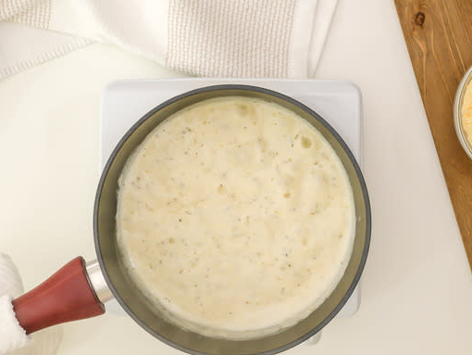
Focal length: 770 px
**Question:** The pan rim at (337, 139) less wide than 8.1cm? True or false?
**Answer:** False

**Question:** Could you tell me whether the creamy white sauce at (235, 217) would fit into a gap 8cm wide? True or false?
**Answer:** False

